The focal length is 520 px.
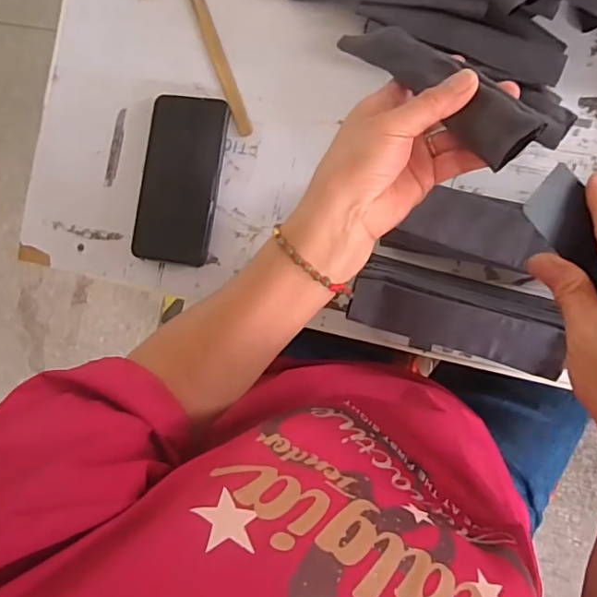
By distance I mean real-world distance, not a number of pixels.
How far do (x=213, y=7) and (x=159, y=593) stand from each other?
20.43 inches

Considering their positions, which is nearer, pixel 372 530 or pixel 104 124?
pixel 372 530

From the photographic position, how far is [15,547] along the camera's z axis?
0.710 ft

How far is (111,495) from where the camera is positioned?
0.860 feet

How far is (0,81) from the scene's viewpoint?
1.53 m

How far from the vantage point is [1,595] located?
0.666 feet

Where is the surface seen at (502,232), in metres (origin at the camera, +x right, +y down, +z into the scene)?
(0.170, -0.054, 0.443)

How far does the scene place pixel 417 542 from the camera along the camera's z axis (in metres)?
0.28

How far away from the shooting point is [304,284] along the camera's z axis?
0.35 metres

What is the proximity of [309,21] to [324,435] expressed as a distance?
392mm

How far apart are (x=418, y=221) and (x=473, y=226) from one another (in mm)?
46

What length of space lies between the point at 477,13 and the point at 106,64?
0.36 meters

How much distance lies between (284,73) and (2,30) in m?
1.40

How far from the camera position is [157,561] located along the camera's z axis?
0.23 meters

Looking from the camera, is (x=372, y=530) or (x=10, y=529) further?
(x=372, y=530)

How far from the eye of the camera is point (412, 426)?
40.7cm

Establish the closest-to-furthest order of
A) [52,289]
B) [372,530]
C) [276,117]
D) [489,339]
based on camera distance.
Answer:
[372,530] → [489,339] → [276,117] → [52,289]

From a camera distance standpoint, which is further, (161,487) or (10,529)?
(161,487)

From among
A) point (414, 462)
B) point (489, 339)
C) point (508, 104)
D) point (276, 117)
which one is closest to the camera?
point (508, 104)

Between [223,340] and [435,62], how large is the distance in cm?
23.3

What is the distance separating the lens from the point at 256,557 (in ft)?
0.80

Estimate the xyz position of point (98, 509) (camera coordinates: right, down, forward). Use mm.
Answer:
(-99, 105, 251)

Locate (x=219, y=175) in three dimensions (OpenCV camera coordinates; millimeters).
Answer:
(-80, -123, 526)
